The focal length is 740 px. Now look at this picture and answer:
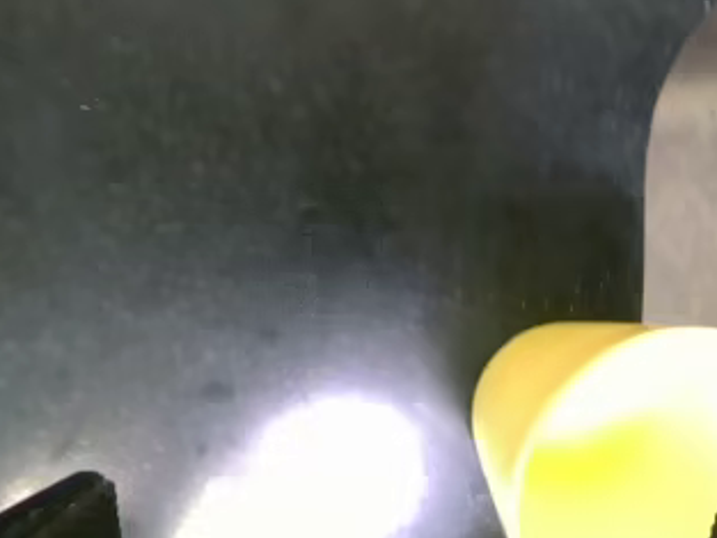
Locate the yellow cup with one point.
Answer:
(667, 488)

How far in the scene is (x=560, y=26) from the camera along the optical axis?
23.3 cm

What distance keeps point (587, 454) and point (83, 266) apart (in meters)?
0.160

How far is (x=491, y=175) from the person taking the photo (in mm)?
232

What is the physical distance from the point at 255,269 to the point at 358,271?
0.031 metres

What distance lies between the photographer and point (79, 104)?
21.8cm

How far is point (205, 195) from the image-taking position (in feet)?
0.730

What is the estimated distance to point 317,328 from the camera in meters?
0.227

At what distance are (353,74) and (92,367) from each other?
0.117m

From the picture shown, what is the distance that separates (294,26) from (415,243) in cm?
7.4

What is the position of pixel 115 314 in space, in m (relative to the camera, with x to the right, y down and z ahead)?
(-0.071, 0.014, 0.221)

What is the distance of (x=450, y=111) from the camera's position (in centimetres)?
23.0

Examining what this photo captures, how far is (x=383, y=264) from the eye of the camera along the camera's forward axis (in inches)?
9.00

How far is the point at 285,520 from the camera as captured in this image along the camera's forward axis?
0.228 meters

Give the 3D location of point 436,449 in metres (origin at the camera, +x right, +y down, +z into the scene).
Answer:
(0.025, 0.058, 0.233)
